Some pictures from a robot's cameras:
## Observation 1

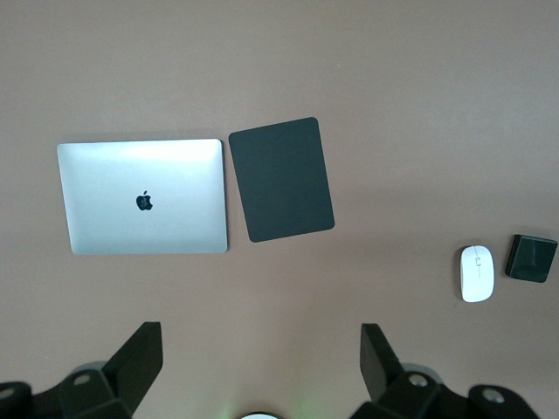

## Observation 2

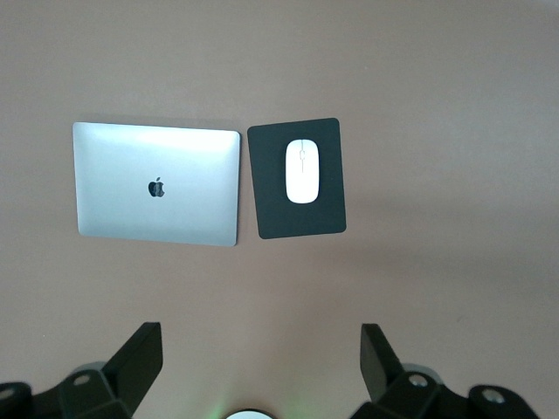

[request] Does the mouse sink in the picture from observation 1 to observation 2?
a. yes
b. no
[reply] b
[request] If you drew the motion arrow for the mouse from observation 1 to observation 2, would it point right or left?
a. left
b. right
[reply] a
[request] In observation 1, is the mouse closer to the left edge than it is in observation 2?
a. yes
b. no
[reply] b
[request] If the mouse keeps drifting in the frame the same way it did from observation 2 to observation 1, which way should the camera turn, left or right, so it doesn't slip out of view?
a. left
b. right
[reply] b
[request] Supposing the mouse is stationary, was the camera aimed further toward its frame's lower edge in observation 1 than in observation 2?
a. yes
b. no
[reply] b
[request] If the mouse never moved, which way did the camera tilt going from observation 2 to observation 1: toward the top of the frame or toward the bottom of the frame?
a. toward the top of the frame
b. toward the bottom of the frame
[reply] a
